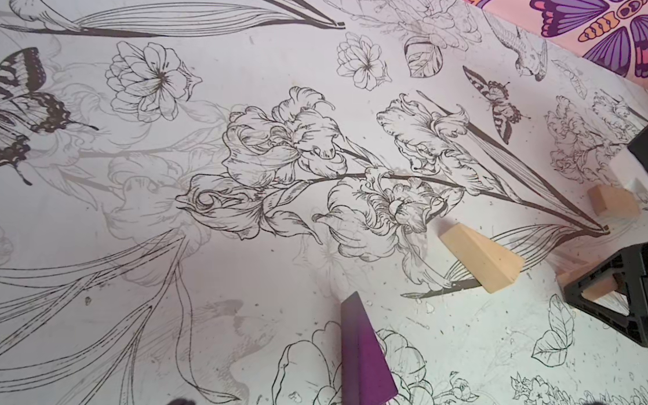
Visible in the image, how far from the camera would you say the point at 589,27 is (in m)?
0.519

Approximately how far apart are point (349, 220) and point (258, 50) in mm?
154

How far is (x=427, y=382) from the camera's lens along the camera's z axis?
9.91 inches

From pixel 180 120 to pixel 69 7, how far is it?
4.14 inches

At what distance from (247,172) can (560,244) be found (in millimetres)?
292

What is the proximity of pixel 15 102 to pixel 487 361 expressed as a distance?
0.336 metres

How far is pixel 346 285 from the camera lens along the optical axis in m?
0.266

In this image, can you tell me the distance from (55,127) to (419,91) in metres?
0.281

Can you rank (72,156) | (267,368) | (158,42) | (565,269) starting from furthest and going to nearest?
(565,269) → (158,42) → (72,156) → (267,368)

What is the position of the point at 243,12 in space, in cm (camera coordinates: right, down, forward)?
(-6.5, -15.1, 34.8)

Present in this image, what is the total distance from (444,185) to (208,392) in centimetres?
22.7

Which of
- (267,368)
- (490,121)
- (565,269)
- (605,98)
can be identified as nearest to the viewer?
(267,368)

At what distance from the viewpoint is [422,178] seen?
0.327 metres

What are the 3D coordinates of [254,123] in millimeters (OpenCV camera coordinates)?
(-48, -54, 302)

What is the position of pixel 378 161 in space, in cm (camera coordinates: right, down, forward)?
(4.7, -3.2, 32.1)

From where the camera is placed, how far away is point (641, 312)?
0.237 metres

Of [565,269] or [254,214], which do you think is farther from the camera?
[565,269]

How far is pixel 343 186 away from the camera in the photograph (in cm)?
30.0

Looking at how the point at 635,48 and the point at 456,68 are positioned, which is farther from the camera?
the point at 635,48

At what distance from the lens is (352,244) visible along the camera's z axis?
28.0 cm

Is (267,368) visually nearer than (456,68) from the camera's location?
Yes

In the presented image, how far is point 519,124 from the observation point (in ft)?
1.332

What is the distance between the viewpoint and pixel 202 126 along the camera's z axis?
28.8 centimetres
